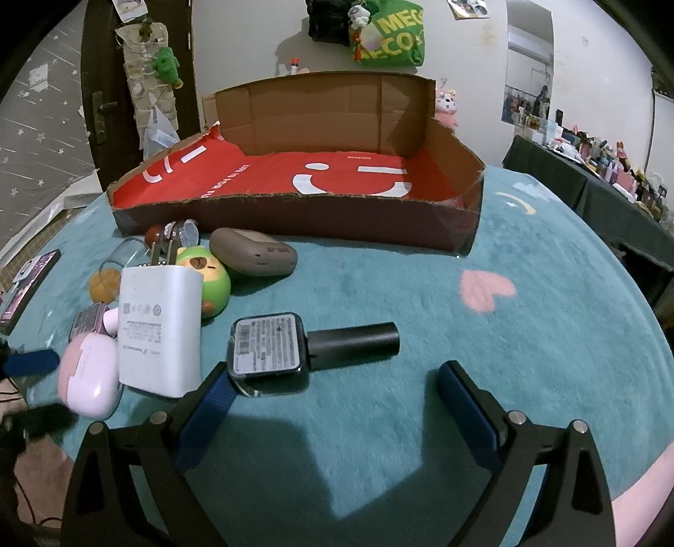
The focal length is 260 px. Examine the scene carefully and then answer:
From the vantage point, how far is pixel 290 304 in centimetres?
14.8

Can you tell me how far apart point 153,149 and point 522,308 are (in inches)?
55.04

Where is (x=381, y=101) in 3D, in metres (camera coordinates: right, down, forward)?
(0.065, -0.281, 0.300)

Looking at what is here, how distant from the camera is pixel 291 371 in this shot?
0.10 metres

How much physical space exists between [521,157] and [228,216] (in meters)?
1.38

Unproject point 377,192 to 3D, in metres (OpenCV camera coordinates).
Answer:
(0.042, -0.106, 0.257)

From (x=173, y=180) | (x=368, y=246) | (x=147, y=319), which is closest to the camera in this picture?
(x=147, y=319)

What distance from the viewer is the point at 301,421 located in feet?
0.33

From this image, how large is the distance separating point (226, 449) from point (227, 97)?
480mm

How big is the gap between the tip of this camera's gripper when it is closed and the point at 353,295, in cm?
4.2

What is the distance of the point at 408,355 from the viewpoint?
0.12 meters

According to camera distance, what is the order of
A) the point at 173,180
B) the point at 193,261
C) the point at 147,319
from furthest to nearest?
the point at 173,180, the point at 193,261, the point at 147,319

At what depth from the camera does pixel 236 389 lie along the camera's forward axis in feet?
0.35

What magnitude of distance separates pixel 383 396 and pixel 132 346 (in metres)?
0.12

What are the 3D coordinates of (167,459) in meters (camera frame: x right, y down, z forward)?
(-0.046, 0.046, 0.048)

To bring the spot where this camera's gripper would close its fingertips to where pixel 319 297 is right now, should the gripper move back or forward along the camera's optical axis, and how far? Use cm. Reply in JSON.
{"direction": "forward", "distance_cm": 2.2}

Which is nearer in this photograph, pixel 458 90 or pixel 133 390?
pixel 133 390

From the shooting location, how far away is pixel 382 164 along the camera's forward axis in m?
0.33

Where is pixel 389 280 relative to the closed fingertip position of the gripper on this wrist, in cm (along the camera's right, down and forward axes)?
(3.2, -4.4, 3.2)

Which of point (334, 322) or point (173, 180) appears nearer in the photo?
point (334, 322)

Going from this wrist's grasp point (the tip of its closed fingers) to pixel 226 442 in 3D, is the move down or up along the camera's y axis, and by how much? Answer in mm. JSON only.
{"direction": "down", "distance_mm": 28}

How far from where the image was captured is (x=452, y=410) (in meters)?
0.09

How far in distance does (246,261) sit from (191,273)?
0.04 meters

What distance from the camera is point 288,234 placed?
0.20m

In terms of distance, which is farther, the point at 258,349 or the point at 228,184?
the point at 228,184

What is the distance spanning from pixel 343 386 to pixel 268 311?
0.06m

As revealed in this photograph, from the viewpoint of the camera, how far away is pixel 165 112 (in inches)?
34.05
